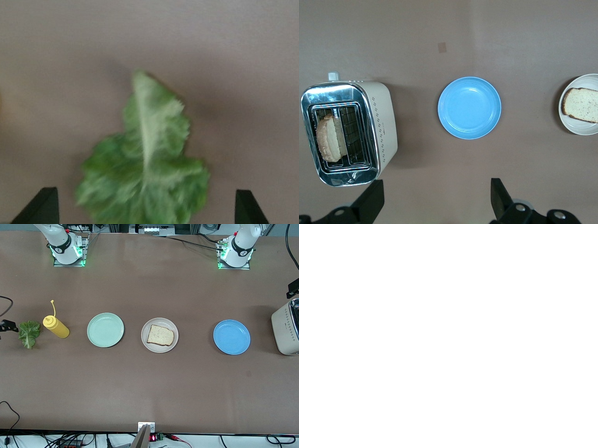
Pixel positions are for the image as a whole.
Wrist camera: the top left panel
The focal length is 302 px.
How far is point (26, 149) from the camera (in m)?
0.29
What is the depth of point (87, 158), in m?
0.28
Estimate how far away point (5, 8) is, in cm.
26.9
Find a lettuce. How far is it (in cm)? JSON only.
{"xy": [144, 190], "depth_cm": 26.6}
